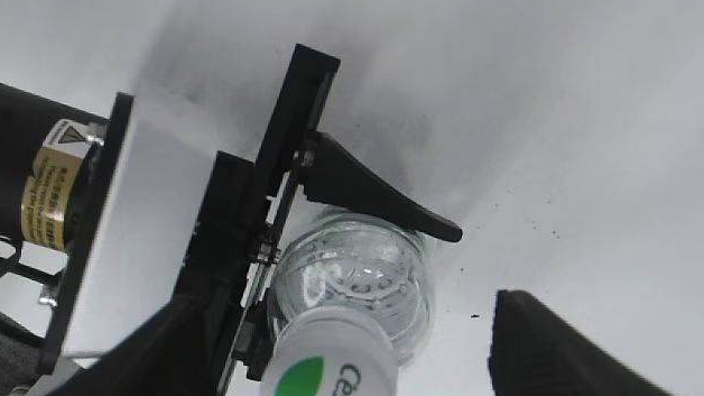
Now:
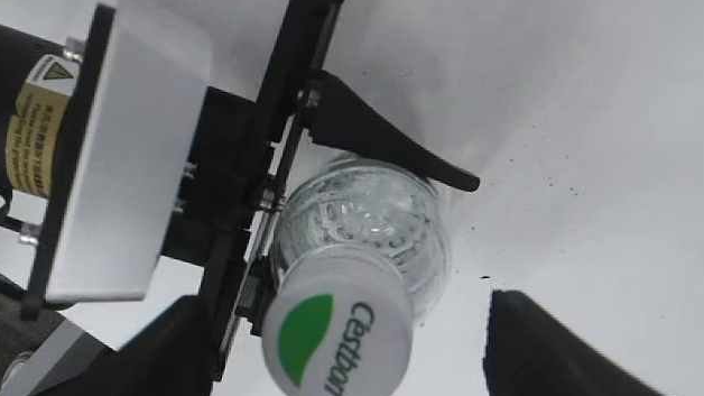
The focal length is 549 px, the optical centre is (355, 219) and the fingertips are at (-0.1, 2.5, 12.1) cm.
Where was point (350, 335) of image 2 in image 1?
[338, 394]
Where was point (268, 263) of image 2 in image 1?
[263, 311]
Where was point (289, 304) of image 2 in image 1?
[285, 365]
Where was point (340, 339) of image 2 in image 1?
out of view
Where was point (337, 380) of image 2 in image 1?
out of view
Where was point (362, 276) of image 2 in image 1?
[350, 339]
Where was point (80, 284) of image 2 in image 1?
[94, 342]
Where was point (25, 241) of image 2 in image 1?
[44, 302]
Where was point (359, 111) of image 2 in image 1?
[350, 169]
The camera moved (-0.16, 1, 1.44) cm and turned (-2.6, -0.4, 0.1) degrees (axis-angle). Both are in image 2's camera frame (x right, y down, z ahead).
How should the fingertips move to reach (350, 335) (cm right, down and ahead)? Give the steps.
Same point in image 1: (338, 394)
Lens distortion: small
Without the rotation = (338, 394) rotated by (2.6, 0.4, -0.1) degrees = (342, 367)
Disparity in y = 367 - 335 = 32 px
Pixels from centre = 367 - 219 = 148 px
Depth = (focal length · move down - pixels from centre · move ahead) / disparity = (549 · 1 - 148 · 1.44) / 32 = (549 - 213.12) / 32 = 335.88 / 32 = 10.5 cm
Right of the camera = (x - centre x) · depth / focal length = (350 - 355) · 10.5 / 549 = -0.1 cm
Down from the camera = (y - centre y) · depth / focal length = (335 - 219) · 10.5 / 549 = 2.2 cm
Offset = (right, down, depth) - fingertips = (-0.1, 2.2, 10.5) - (-0.1, 2.5, 12.1) = (0.0, -0.3, -1.6) cm
Would closing now pinch that exact spot? yes
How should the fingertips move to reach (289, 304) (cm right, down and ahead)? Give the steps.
Same point in image 1: (285, 365)
Lens distortion: small
Without the rotation = (285, 365) rotated by (2.6, 0.4, -0.1) degrees = (290, 339)
Disparity in y = 339 - 304 = 35 px
Pixels from centre = 339 - 219 = 120 px
Depth = (focal length · move down - pixels from centre · move ahead) / disparity = (549 · 1 - 120 · 1.44) / 35 = (549 - 172.8) / 35 = 376.2 / 35 = 10.7 cm
Right of the camera = (x - centre x) · depth / focal length = (289 - 355) · 10.7 / 549 = -1.3 cm
Down from the camera = (y - centre y) · depth / focal length = (304 - 219) · 10.7 / 549 = 1.7 cm
Offset = (right, down, depth) - fingertips = (-1.3, 1.7, 10.7) - (-0.1, 2.5, 12.1) = (-1.2, -0.8, -1.4) cm
Would closing now pinch that exact spot? maybe
